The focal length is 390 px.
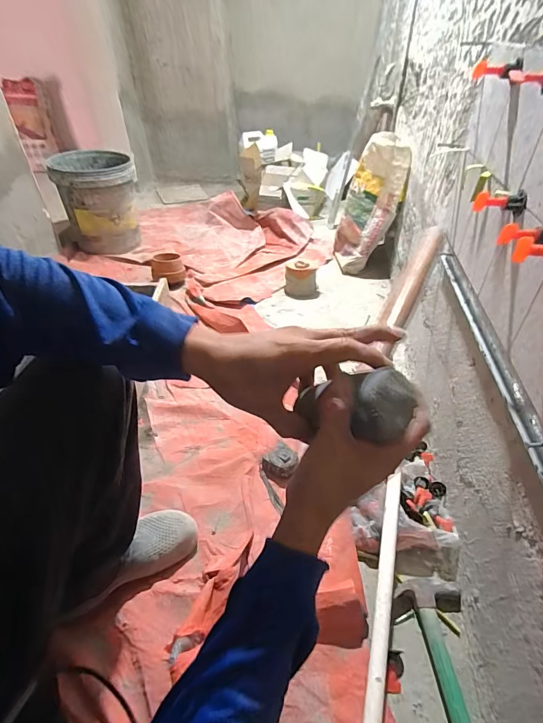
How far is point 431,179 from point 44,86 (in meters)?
2.108

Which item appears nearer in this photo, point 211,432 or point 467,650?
point 467,650

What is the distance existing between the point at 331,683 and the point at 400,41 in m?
2.121

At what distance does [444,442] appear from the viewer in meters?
0.748

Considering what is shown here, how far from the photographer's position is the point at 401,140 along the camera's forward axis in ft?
4.692

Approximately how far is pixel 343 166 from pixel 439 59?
990 mm

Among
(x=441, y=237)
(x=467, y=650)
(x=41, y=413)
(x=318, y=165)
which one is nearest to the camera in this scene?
(x=41, y=413)

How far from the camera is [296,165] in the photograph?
219.1 cm

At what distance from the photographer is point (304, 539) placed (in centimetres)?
29.5

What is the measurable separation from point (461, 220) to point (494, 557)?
0.577 m

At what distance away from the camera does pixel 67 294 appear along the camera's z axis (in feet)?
1.129

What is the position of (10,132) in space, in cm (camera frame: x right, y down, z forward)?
(-85.2, -73.4, 139.5)

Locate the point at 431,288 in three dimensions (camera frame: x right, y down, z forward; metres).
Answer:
(0.383, -0.166, 0.942)

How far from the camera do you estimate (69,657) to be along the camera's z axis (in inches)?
21.92

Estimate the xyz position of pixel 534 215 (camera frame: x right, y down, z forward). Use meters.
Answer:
(0.324, -0.175, 0.492)

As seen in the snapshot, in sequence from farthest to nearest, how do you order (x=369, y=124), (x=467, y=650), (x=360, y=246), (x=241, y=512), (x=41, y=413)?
(x=369, y=124), (x=360, y=246), (x=241, y=512), (x=467, y=650), (x=41, y=413)

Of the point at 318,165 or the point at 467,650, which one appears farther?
the point at 318,165

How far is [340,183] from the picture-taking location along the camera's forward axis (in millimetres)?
2068

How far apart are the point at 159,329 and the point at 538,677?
544 millimetres

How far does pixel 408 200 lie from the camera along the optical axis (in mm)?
1327

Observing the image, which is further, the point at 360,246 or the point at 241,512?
the point at 360,246

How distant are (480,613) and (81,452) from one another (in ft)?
1.976

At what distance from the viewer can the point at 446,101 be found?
988 millimetres
